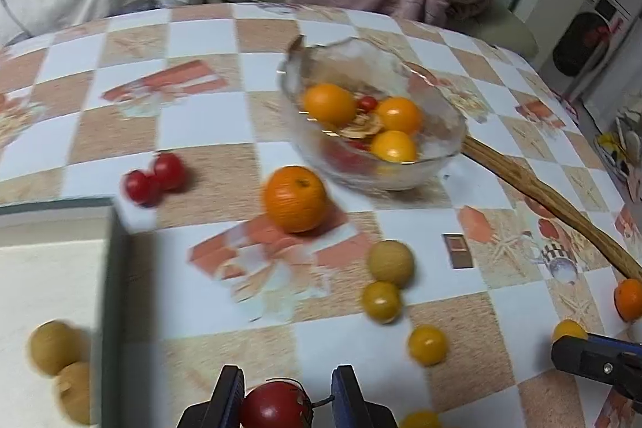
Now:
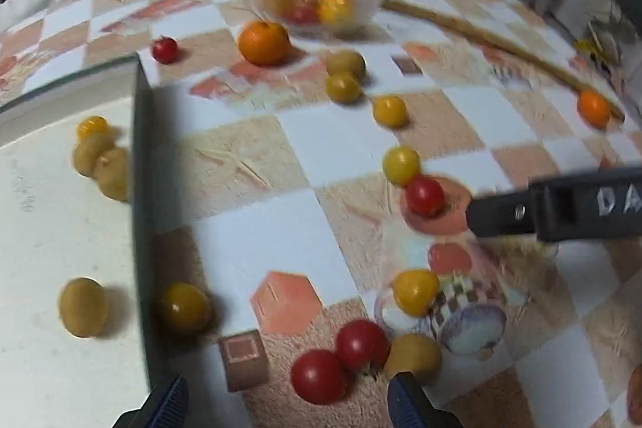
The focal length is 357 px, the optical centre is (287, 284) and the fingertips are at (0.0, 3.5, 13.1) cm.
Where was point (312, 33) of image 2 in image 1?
[358, 184]
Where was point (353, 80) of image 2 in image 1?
[396, 298]
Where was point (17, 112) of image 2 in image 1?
out of view
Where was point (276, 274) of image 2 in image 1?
out of view
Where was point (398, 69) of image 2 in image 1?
[448, 257]
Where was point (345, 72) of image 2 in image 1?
[388, 285]
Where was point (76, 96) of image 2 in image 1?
[42, 225]
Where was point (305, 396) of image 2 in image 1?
out of view
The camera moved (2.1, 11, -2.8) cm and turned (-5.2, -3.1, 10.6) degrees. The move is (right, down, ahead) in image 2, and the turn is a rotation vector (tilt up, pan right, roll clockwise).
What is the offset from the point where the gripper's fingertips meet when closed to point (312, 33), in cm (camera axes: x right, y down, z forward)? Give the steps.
Match in image 1: (358, 184)
Lens distortion: too large to triangulate
Depth by eye ≈ 23.1 cm
Right of the camera ≈ 2.0 cm
Down from the camera ≈ -19.8 cm
Offset = (right, down, depth) - fingertips = (2.0, -19.8, 23.1) - (0.0, 3.5, 13.1) = (2.0, -23.3, 10.0) cm
Between the fingers? no
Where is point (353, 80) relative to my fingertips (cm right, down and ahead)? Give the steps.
Match in image 1: (396, 298)
Lens distortion: too large to triangulate
Depth by eye ≈ 19.8 cm
Right of the camera ≈ 4.2 cm
Down from the camera ≈ -13.0 cm
Offset = (right, down, depth) - fingertips = (4.2, -13.0, 19.8) - (0.0, 3.5, 13.1) = (4.2, -16.5, 6.7) cm
Between the fingers? no
